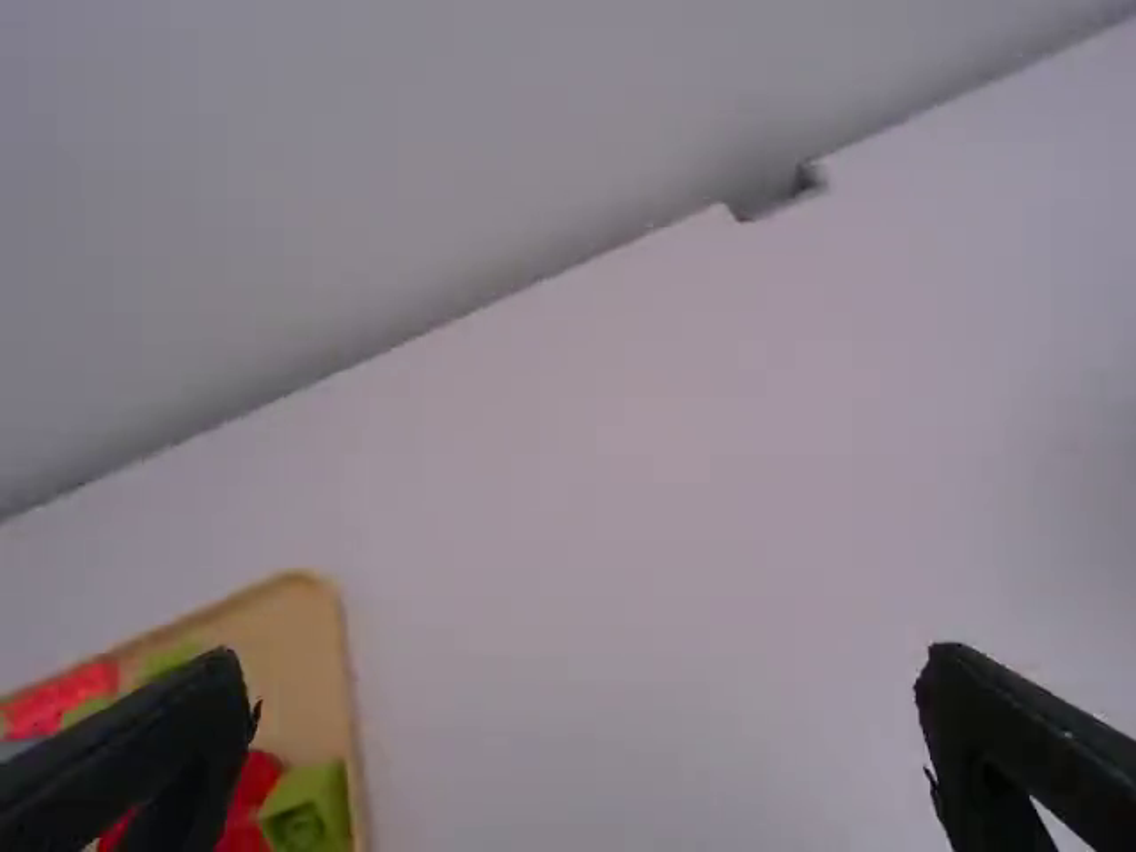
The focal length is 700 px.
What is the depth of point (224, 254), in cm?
43.5
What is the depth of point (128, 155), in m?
0.375
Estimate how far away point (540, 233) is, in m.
0.497
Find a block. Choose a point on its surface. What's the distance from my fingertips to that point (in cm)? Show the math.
Where the fingertips would meet: pixel (586, 684), depth ≈ 9.5 cm
Block: pixel (306, 815), depth ≈ 32.1 cm
Forward = object depth − fingertip depth = 32.1 − 9.5 = 22.6 cm
Right of the fingertips ≈ -13.0 cm
Down from the fingertips ≈ 14.4 cm
Straight-line distance = √(forward² + right² + down²) = √(22.6² + (-13.0)² + 14.4²) = 29.8 cm
